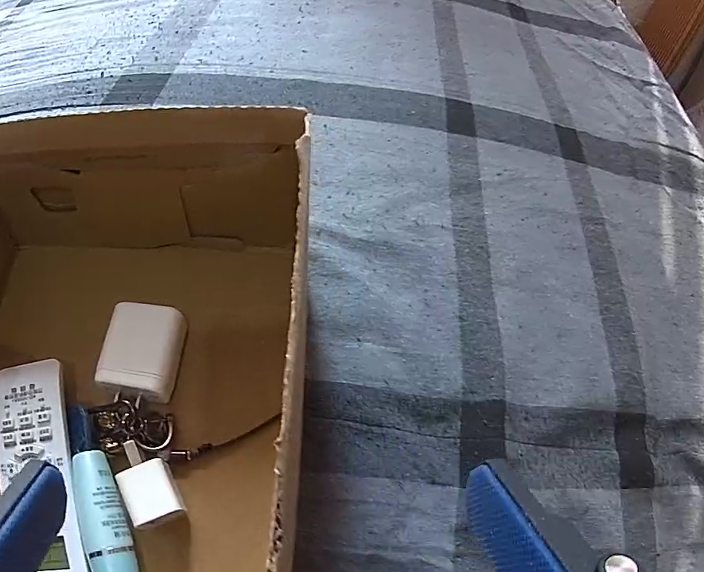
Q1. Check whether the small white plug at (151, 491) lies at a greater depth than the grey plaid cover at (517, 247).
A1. Nope

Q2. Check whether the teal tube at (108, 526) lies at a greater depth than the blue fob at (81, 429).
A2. Nope

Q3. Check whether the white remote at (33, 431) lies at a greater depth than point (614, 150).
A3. Nope

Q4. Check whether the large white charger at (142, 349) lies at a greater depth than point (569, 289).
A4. Nope

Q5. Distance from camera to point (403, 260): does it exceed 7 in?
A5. Yep

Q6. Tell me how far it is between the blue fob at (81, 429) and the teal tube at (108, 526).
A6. 5.8 cm

